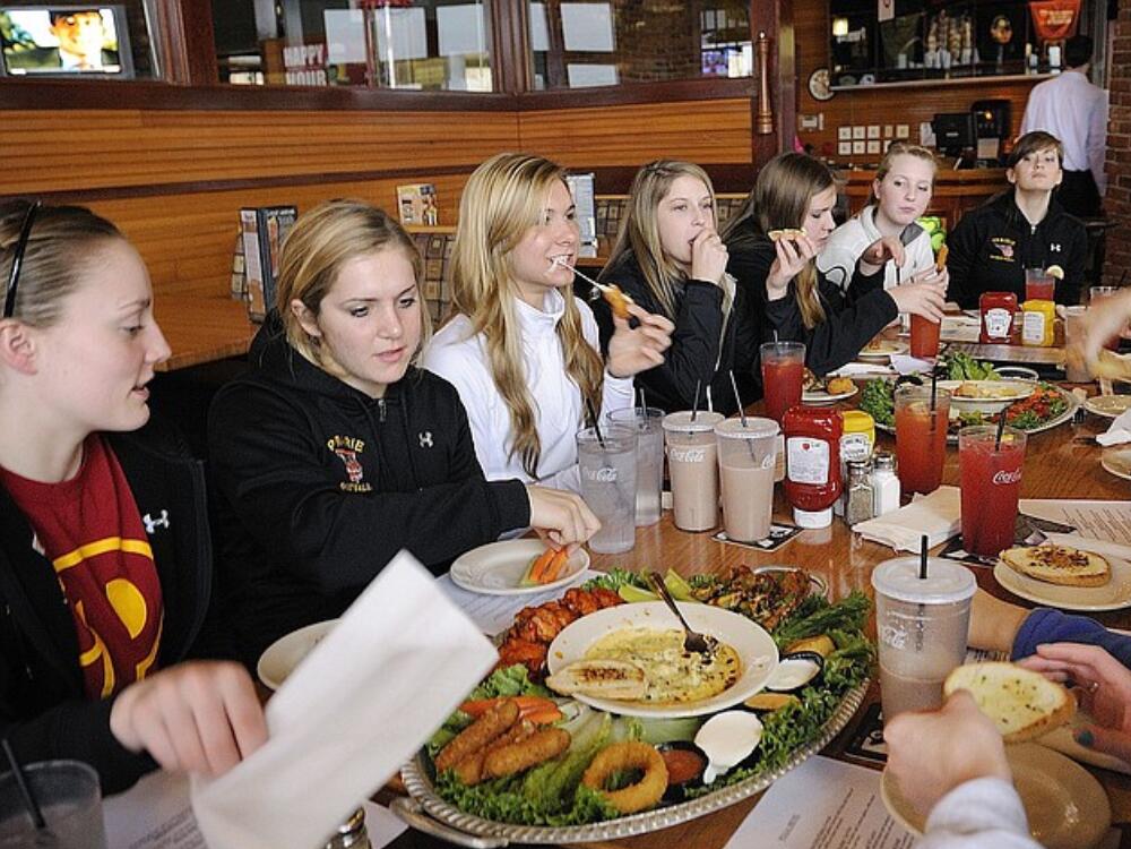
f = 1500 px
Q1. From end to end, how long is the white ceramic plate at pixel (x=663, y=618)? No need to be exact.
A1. 24 cm

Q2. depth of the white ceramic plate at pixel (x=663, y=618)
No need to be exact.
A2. 165 cm

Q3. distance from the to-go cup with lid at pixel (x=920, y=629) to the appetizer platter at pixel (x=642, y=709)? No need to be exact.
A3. 28 cm

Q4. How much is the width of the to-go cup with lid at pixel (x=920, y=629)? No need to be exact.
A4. 9 cm

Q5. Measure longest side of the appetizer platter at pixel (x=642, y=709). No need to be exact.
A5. 48 cm

